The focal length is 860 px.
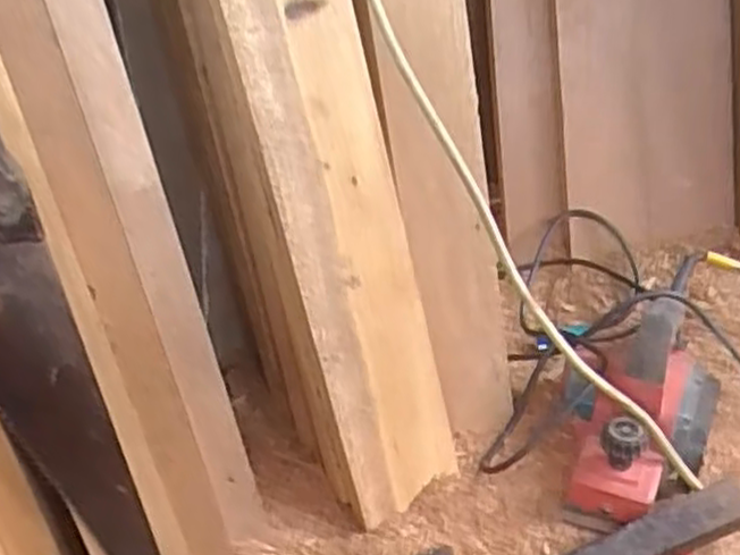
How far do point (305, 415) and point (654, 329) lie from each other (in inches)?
13.71

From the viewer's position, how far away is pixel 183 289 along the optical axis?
26.87 inches

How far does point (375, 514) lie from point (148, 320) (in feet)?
0.945

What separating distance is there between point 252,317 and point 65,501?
0.947 ft

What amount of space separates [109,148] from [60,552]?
12.81 inches

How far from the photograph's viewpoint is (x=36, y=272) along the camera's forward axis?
60.9 cm

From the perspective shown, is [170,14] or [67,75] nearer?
[67,75]

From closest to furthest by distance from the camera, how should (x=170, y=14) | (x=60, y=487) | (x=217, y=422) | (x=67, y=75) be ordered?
(x=67, y=75) → (x=60, y=487) → (x=217, y=422) → (x=170, y=14)

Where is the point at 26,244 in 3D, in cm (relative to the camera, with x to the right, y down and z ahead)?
(-22.8, -1.9, 59.7)

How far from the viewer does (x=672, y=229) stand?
1.203 metres

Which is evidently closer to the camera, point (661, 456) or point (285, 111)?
point (285, 111)

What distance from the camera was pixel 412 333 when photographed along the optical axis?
0.797m

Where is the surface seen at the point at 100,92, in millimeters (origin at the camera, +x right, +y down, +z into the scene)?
(-182, -123, 619)

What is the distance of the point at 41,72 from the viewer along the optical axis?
1.944 ft

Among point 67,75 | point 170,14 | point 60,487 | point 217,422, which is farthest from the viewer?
point 170,14

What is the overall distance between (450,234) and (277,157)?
0.690 ft

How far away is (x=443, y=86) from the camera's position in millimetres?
796

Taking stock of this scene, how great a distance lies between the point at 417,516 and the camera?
0.812 metres

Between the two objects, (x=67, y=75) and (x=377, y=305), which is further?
(x=377, y=305)

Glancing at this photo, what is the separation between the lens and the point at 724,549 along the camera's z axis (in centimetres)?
77.5

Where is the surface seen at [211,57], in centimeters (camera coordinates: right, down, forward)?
(-13.1, -18.0, 75.9)

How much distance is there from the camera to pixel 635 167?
45.87 inches

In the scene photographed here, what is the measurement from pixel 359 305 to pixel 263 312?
138 mm
